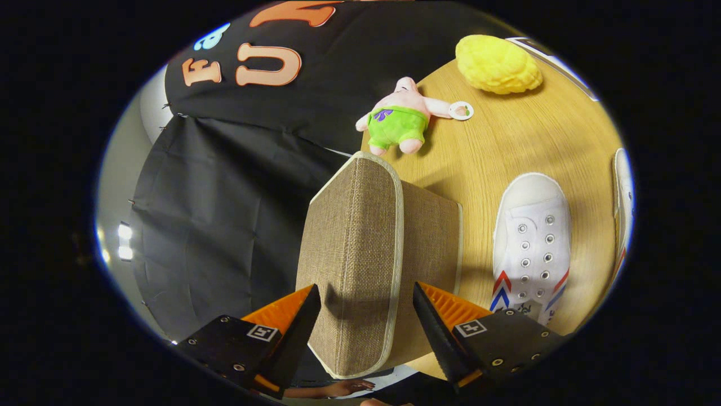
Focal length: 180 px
Q1. So is the round wooden table located at (484, 151) further from the camera than 50cm, would you say? (yes/no)
A1. No.

Q2. Do you think the spot at (419, 190) or the spot at (293, 200) is closer to the camera?
A2. The spot at (419, 190).

Q3. camera to the spot at (418, 229) distance pls
In centimetres, please.
A3. Approximately 21cm.

Q4. Does the spot at (442, 132) appear closer to the camera than the spot at (504, 182) in this picture? (yes/no)
A4. No.

Q5. How far from the spot at (504, 182) is the round wooden table located at (484, 151)? In centimetres, please.
A5. Approximately 7cm.

